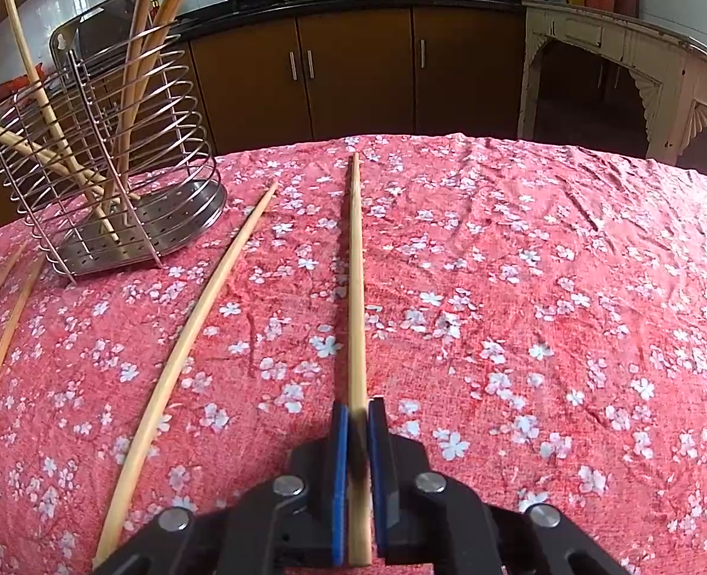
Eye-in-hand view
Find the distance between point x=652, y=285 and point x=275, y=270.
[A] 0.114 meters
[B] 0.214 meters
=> B
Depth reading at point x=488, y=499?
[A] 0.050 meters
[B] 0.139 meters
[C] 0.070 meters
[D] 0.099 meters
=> D
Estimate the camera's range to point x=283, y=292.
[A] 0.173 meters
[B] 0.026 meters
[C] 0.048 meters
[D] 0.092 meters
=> A
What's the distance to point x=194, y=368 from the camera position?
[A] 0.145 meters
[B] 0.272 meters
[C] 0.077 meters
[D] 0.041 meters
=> A
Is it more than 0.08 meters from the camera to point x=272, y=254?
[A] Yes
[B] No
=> A
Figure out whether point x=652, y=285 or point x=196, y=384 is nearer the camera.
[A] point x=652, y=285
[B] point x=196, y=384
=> B
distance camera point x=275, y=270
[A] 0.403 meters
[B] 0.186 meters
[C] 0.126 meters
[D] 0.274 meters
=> B
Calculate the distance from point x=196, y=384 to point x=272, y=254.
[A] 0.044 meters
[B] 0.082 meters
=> B
